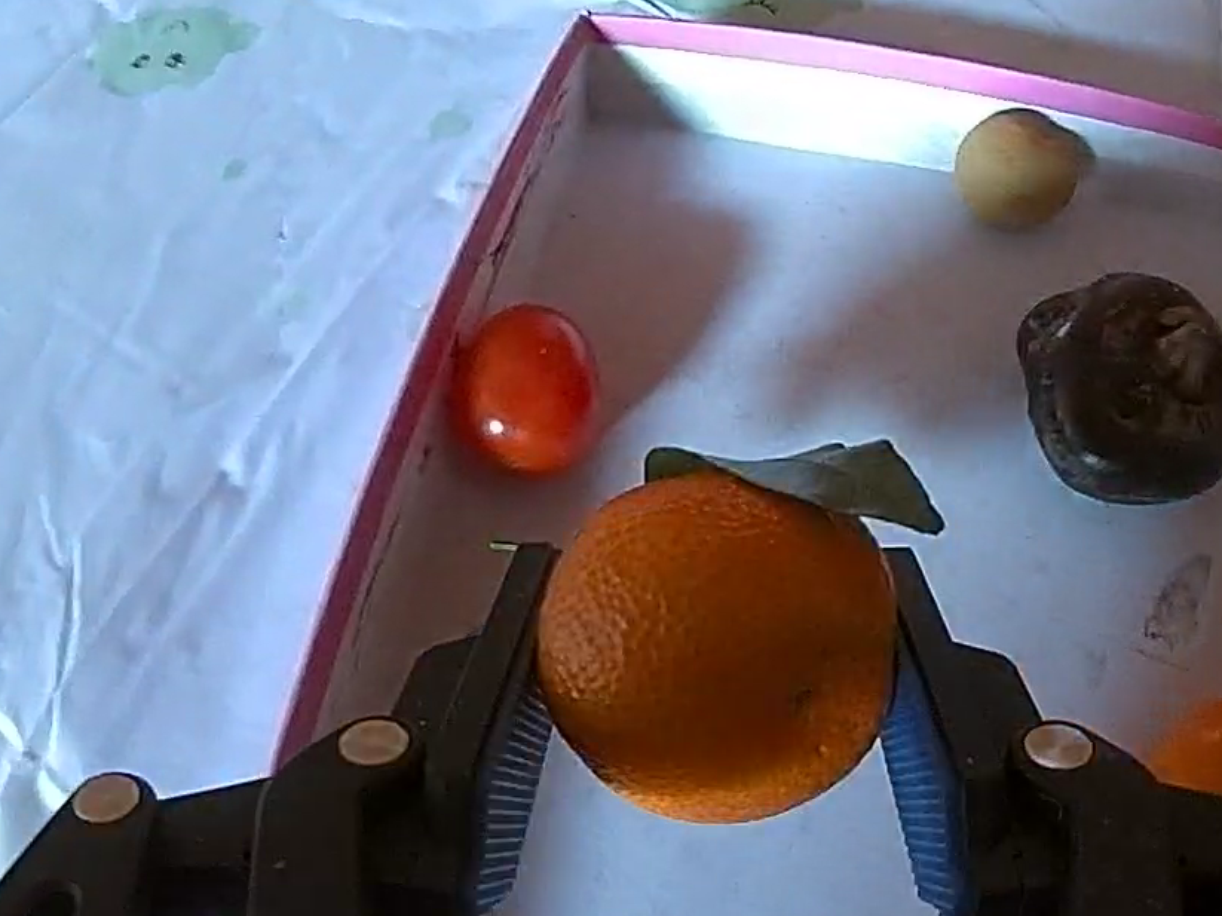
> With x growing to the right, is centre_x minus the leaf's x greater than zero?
No.
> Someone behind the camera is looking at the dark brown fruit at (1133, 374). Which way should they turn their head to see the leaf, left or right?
Left.
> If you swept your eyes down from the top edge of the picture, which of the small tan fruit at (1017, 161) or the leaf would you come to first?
The small tan fruit.
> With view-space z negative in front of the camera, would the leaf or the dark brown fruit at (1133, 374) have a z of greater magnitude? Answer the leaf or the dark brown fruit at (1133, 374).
The dark brown fruit.
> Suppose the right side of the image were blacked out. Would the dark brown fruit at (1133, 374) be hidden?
Yes.
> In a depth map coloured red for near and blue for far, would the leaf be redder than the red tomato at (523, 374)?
Yes.
